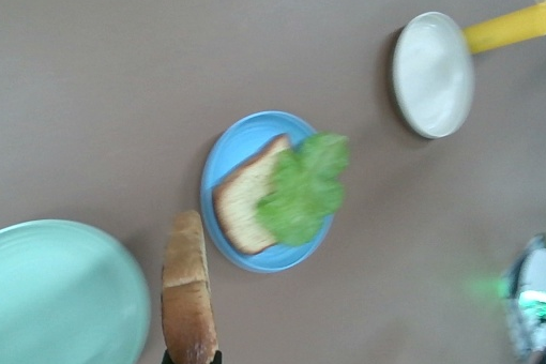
What's the camera depth reading for the lettuce at <307, 193> (cm)? No need to be exact.
Answer:
Somewhere near 52 centimeters.
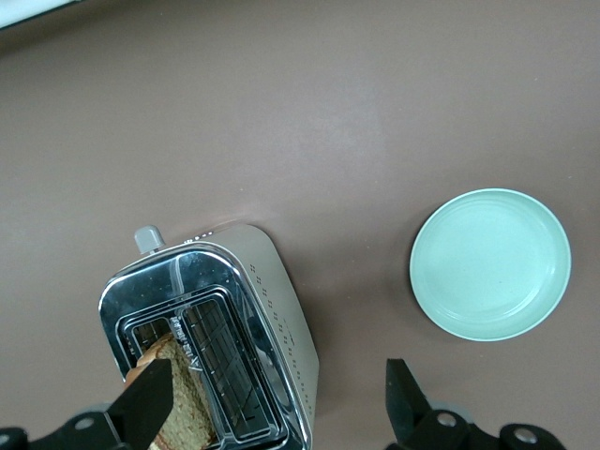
What's the camera depth reading for the toaster at <217, 290> (cm)? No need to be exact.
Answer:
Somewhere near 32 centimeters.
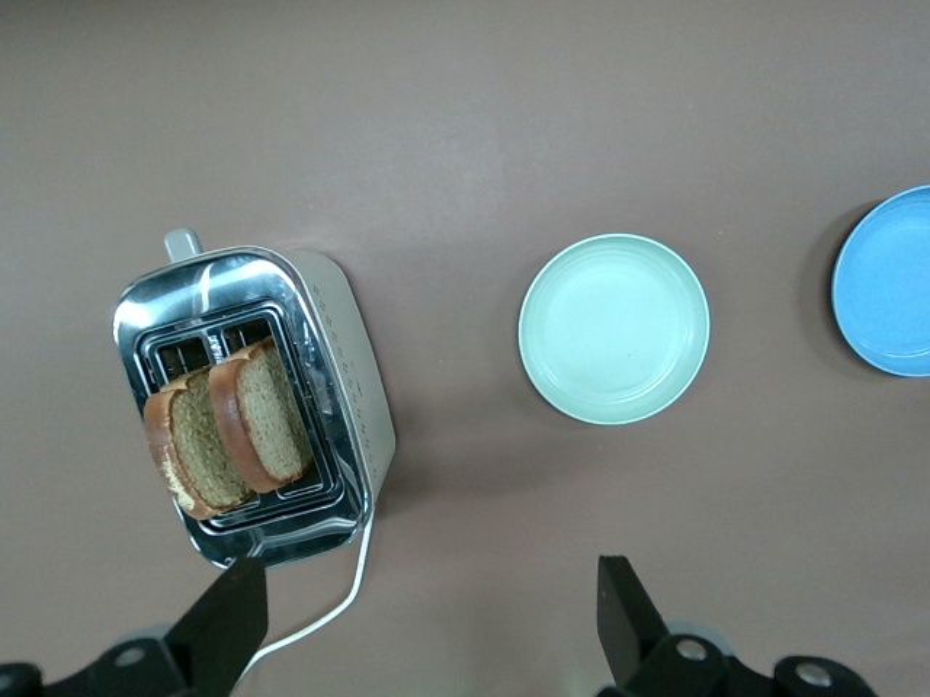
What's the camera depth reading for the round mid-blue plate at <882, 262> (cm)? No need to be exact.
Answer:
Somewhere near 59 centimeters.
